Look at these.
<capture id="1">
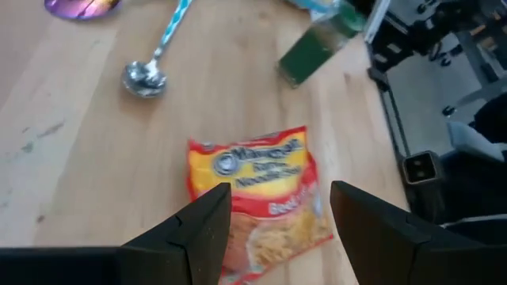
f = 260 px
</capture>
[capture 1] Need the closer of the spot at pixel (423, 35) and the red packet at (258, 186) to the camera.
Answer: The red packet at (258, 186).
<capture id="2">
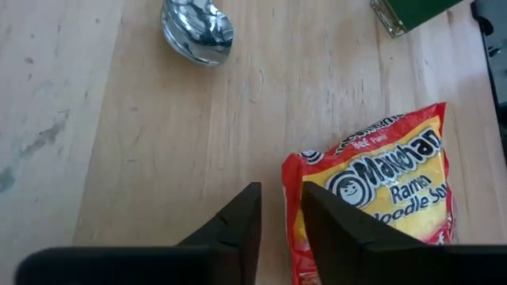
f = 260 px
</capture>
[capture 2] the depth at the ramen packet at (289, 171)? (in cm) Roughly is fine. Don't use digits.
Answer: Eleven centimetres.
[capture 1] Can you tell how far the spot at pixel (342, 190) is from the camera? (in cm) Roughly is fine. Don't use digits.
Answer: Nine centimetres.
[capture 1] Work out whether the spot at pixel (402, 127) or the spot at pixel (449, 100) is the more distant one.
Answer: The spot at pixel (449, 100).
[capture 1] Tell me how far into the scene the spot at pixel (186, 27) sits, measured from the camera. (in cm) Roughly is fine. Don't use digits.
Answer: Twenty-nine centimetres.
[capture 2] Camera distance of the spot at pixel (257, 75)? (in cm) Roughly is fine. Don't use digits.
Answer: Fifteen centimetres.
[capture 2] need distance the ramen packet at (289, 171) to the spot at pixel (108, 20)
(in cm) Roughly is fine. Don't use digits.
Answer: Eleven centimetres.
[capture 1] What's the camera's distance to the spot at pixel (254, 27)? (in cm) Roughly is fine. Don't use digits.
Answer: Thirty-six centimetres.
